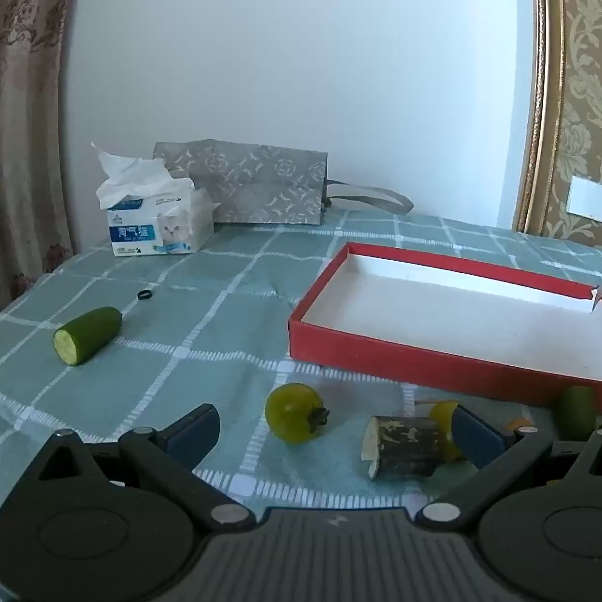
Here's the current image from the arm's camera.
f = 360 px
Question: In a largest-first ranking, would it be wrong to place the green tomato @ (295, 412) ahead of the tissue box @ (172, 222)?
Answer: yes

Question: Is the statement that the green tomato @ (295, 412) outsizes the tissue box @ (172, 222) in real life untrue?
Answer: yes

